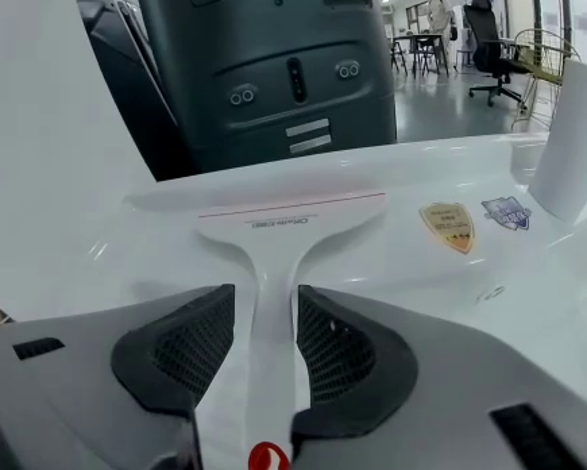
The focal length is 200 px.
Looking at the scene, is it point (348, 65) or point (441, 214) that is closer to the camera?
point (441, 214)

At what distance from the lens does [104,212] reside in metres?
0.171

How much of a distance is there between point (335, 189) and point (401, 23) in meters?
5.180

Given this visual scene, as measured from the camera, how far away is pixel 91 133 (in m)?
0.136

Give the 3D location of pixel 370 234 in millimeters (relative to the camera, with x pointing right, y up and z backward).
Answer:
(50, -1, -133)

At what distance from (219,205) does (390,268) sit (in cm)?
13.7

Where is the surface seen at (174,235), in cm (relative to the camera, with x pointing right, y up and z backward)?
(-9.4, -0.4, -14.7)

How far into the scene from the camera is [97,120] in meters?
0.141

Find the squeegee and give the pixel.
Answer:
[275, 238]

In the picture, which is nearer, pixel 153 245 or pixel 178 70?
pixel 153 245

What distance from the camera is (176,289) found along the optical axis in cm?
13.1

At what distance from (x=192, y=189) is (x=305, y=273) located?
13.4 centimetres

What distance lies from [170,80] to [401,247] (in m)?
0.472

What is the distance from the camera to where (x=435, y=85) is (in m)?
1.860

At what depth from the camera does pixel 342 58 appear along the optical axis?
1.013 feet

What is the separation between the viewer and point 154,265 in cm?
13.8

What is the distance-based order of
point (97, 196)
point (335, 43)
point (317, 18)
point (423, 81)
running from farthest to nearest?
1. point (423, 81)
2. point (335, 43)
3. point (317, 18)
4. point (97, 196)

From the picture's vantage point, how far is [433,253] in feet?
0.403
